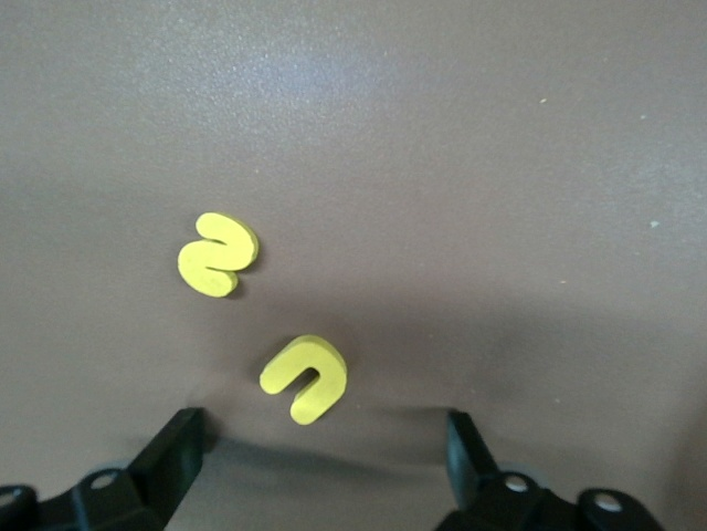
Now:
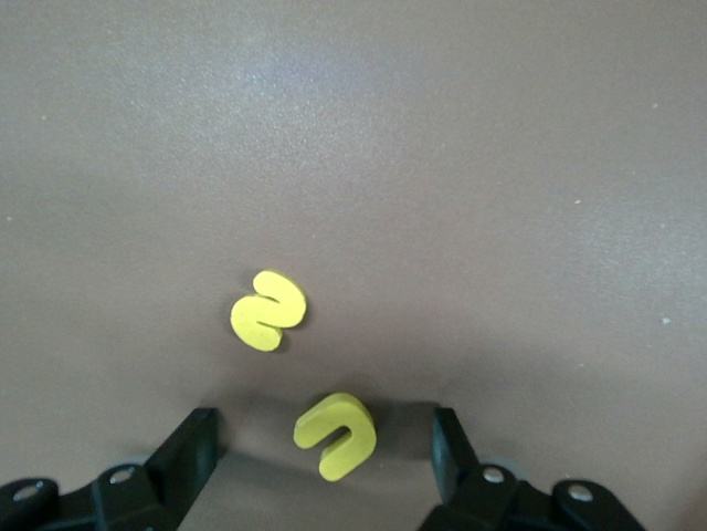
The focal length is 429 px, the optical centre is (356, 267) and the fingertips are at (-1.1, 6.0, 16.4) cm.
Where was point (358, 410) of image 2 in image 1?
[324, 350]
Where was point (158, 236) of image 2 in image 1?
[97, 190]
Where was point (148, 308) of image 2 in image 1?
[97, 266]
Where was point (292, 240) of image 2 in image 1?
[235, 179]
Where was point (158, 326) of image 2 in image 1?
[110, 284]
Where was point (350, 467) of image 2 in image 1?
[323, 409]
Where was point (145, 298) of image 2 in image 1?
[93, 256]
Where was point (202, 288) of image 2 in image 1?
[149, 239]
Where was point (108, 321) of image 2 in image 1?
[60, 285]
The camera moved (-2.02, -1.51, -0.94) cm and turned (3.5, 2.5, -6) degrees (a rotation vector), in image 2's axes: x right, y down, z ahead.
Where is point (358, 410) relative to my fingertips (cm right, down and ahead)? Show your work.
Same point in image 1: (324, 350)
Lens distortion: small
Without the rotation = (324, 350) rotated by (-3.5, -2.5, 6) degrees = (295, 373)
Parallax in x = 295 - 358 = -63 px
Pixels from centre = 295 - 356 = -61 px
Depth = (focal length * move right - pixels from centre * move ahead) / parallax = (429 * (-2.02) - (-61) * (-0.94)) / (-63) = (-866.58 - 57.34) / (-63) = -923.92 / (-63) = 14.7 cm
Right of the camera = (x - centre x) * depth / focal length = (358 - 356) * 14.7 / 429 = 0.1 cm
Down from the camera = (y - centre y) * depth / focal length = (410 - 267) * 14.7 / 429 = 4.9 cm
Offset = (right, down, depth) - fingertips = (0.1, 4.9, 14.7) - (-1.1, 6.0, 16.4) = (1.2, -1.1, -1.7) cm
Between the fingers? maybe
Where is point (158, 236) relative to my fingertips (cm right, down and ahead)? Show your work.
Same point in image 1: (97, 190)
Lens distortion: small
Without the rotation = (97, 190) rotated by (-3.5, -2.5, 6) degrees = (82, 187)
Parallax in x = 82 - 158 = -76 px
Pixels from centre = 82 - 356 = -274 px
Depth = (focal length * move right - pixels from centre * move ahead) / parallax = (429 * (-2.02) - (-274) * (-0.94)) / (-76) = (-866.58 - 257.56) / (-76) = -1124.14 / (-76) = 14.8 cm
Right of the camera = (x - centre x) * depth / focal length = (158 - 356) * 14.8 / 429 = -6.8 cm
Down from the camera = (y - centre y) * depth / focal length = (236 - 267) * 14.8 / 429 = -1.1 cm
Offset = (right, down, depth) - fingertips = (-6.8, -1.1, 14.8) - (-1.1, 6.0, 16.4) = (-5.7, -7.1, -1.6) cm
Between the fingers? no
